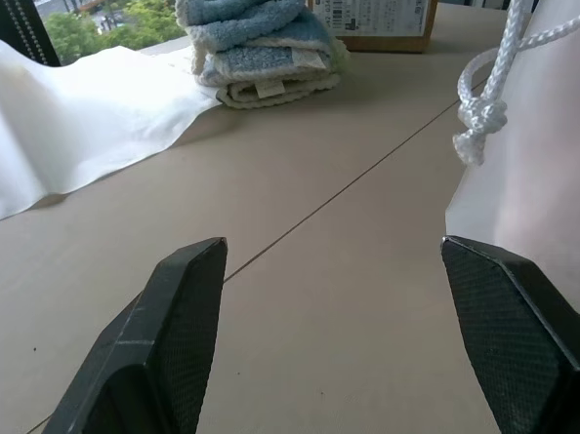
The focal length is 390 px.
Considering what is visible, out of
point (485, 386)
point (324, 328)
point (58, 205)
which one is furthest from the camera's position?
point (58, 205)

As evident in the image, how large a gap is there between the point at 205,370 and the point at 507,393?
59mm

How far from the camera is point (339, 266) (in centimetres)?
16.7

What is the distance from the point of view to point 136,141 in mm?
279

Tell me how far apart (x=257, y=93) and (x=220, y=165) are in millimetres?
82

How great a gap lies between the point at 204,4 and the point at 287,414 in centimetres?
27.7

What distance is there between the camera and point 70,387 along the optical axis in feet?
0.19

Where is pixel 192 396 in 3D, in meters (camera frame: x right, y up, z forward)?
(-0.018, -0.034, 0.071)

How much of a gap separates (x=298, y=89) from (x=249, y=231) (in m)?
0.17

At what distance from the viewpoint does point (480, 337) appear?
7.9cm

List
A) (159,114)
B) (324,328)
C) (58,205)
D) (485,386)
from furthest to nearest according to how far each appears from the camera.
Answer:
(159,114) > (58,205) > (324,328) > (485,386)

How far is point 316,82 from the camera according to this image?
32.3 cm

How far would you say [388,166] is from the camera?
0.774 feet

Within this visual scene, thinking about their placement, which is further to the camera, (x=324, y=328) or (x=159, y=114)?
(x=159, y=114)

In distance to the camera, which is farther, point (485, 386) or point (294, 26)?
point (294, 26)

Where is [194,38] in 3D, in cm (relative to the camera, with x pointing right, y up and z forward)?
(-6.8, 12.9, 27.8)

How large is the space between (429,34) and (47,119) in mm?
361

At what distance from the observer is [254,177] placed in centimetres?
23.5

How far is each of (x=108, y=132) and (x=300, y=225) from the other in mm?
181

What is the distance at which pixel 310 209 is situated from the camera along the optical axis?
204 mm

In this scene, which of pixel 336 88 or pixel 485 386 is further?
pixel 336 88

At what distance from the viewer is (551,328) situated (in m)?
0.06

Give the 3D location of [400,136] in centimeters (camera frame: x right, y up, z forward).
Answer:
(7.8, 5.7, 27.0)
